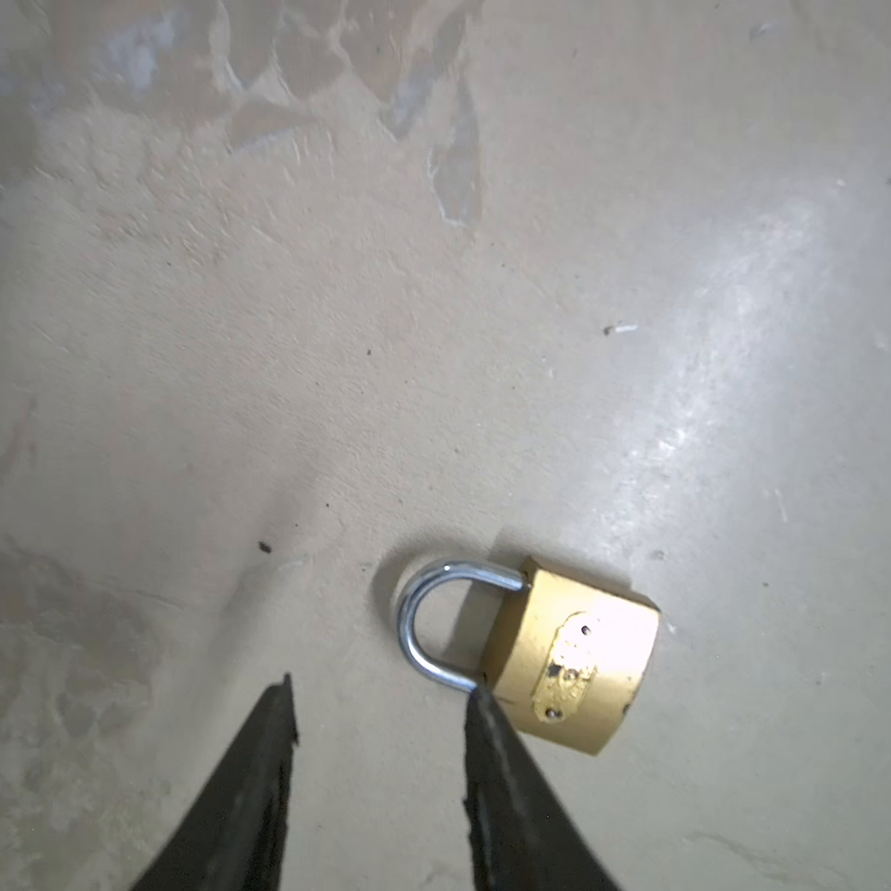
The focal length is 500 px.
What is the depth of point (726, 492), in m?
0.151
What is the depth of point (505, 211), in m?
0.138
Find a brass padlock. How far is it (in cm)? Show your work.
Pixel: (575, 635)
Endpoints: (400, 599), (639, 685)
Size in the image = √((639 - 400)² + (685 - 599)²) = 254 px
Physical size ≈ 7.2 cm
Distance = focal length · physical size / size in the image = 500 · 7.2 / 254 = 14.2 cm
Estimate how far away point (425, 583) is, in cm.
14.5
